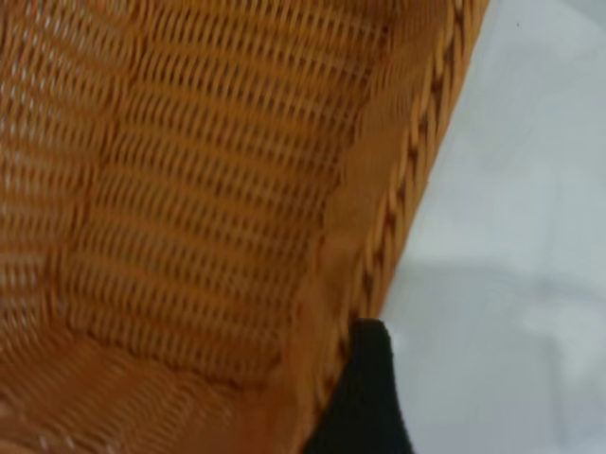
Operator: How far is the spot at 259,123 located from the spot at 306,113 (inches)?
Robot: 1.0
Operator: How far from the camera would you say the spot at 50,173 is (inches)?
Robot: 11.6
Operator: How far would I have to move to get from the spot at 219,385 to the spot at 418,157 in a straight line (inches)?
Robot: 6.3
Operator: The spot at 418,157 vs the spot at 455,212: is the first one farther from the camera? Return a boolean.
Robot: False
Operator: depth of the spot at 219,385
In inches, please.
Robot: 11.7
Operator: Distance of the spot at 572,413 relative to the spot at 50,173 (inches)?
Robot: 11.3
